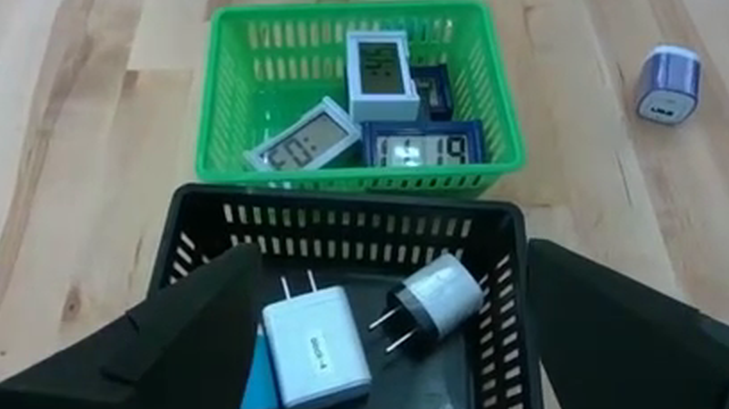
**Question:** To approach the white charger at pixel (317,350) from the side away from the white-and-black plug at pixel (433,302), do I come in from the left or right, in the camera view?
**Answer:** left

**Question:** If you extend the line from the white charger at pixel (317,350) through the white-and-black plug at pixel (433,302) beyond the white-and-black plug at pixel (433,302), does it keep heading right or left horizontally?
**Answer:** right

